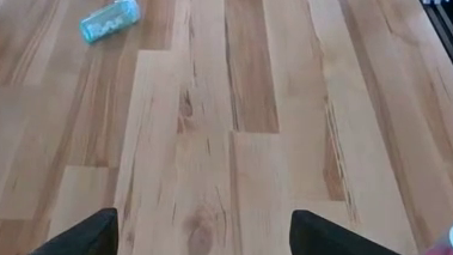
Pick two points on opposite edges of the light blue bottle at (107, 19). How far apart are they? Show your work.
Real size ≈ 6.4 cm
Edges: (82, 31), (137, 6)
Size in pixels = √((137 - 82)² + (31 - 6)²) = 60 px
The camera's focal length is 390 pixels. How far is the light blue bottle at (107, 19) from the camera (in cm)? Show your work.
Depth = focal length · real size / size in pixels = 390 · 6.4 / 60 = 41.6 cm
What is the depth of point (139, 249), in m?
0.274
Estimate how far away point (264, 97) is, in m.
0.357
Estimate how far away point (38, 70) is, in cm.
37.8
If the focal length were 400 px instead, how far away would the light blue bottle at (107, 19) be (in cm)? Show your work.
Depth = focal length · real size / size in pixels = 400 · 6.4 / 60 = 42.7 cm
